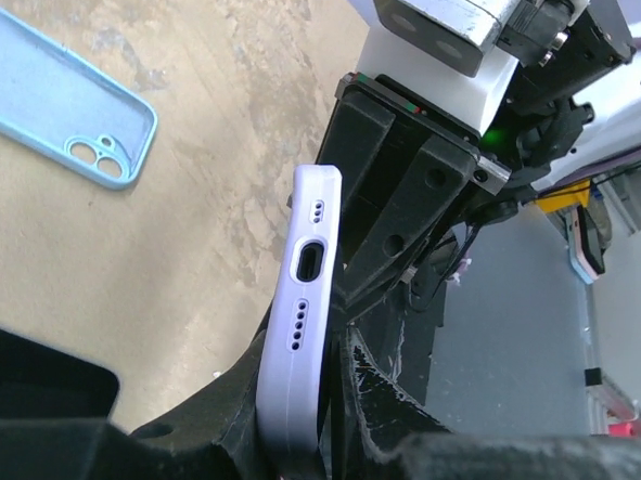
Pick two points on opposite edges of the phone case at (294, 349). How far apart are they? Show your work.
Real size: about 7.0 cm
Edges: (288, 479), (305, 165)
Apparent size = sqrt((305 - 288)^2 + (479 - 165)^2) = 314 px
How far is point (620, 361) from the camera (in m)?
2.622
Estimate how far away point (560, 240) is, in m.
0.901
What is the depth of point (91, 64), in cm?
31.2
